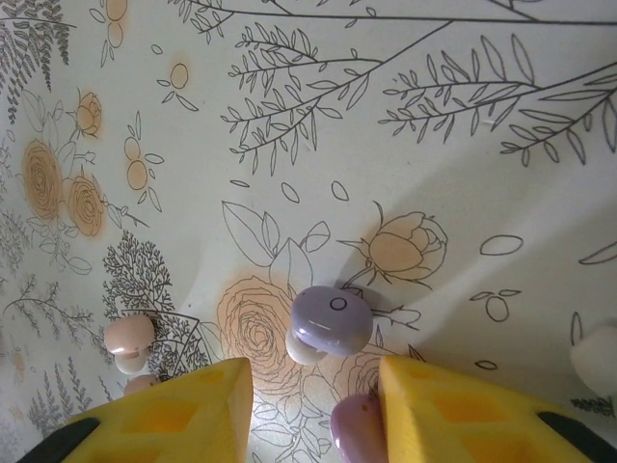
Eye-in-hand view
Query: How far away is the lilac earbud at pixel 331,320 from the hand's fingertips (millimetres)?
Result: About 15 mm.
